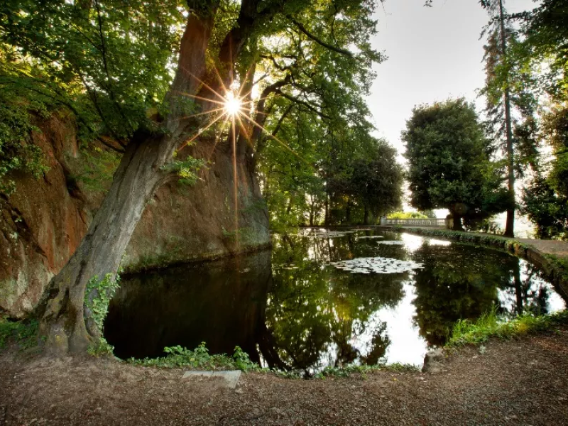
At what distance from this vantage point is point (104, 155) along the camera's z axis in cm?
871

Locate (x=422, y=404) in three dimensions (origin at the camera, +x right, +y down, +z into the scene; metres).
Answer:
(1.36, 1.87, 2.63)

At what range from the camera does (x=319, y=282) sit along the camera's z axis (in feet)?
29.1

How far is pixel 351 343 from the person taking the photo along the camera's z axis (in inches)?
194

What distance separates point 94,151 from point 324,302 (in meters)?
8.80

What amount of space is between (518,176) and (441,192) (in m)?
4.69

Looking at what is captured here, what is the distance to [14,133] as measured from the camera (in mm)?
5251

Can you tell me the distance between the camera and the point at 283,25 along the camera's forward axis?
724cm

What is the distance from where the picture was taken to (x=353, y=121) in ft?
33.0

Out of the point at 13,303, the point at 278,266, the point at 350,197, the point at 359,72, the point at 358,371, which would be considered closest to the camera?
the point at 358,371

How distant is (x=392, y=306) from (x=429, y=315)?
84 centimetres

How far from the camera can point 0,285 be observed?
189 inches

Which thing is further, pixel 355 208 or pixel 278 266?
pixel 355 208

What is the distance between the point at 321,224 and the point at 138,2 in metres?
38.3

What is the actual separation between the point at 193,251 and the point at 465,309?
33.0 feet

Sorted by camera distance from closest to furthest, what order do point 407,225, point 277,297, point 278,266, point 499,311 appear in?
point 499,311, point 277,297, point 278,266, point 407,225

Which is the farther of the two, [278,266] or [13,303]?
[278,266]

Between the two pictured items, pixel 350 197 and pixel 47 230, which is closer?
pixel 47 230

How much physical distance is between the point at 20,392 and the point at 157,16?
598 cm

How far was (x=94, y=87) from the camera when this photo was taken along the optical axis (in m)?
4.36

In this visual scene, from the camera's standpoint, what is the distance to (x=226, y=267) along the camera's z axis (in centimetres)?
1126

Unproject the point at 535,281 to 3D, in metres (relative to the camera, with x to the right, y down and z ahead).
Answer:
(7.62, 2.07, 8.07)

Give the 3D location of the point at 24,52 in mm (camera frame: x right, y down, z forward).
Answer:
(-3428, -2128, 3637)
